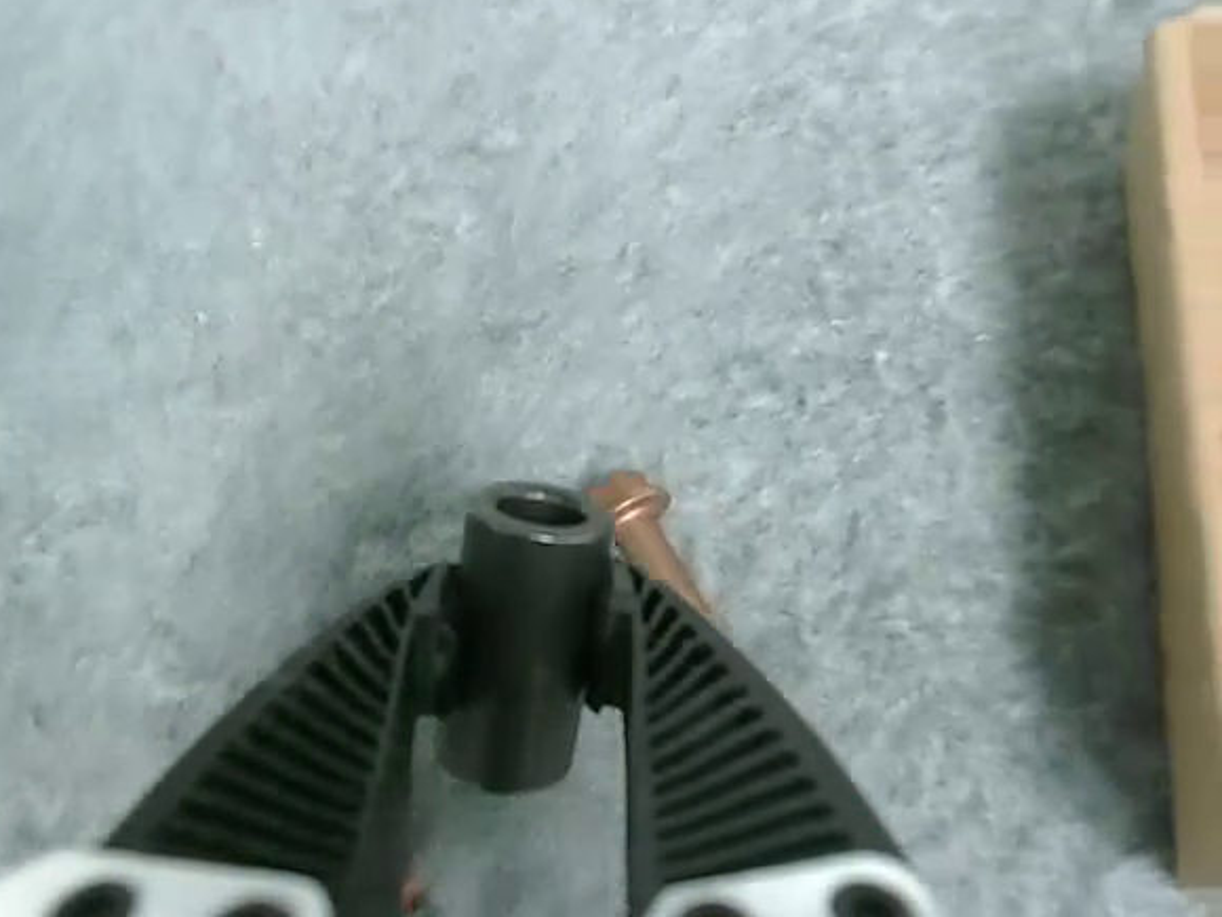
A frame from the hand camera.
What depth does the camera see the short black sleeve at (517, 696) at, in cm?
It's 11.1 cm away.
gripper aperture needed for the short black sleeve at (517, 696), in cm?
1.8 cm
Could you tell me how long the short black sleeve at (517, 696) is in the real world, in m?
0.037 m end to end.
